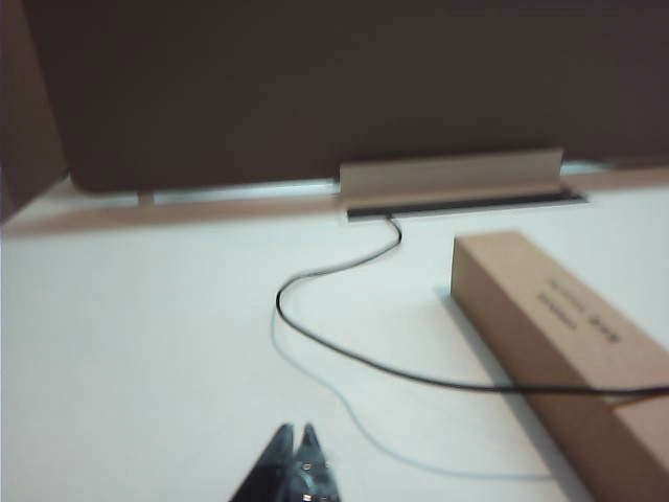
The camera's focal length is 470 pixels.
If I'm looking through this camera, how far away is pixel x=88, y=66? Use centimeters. About 68.5cm.
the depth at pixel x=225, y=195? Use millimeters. About 836mm.
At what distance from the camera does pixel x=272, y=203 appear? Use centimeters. About 79.0cm.
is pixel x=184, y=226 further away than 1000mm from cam No.
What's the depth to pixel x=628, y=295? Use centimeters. About 48.5cm.
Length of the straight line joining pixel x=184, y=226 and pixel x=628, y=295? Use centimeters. About 57.8cm.
